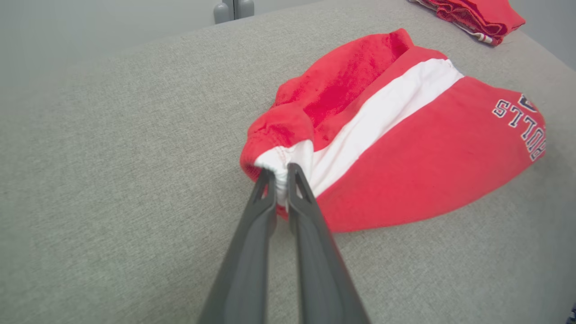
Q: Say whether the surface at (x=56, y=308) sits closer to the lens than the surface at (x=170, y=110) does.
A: yes
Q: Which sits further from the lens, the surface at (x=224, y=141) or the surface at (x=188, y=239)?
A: surface at (x=224, y=141)
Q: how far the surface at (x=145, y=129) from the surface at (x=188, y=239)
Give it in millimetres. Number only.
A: 107
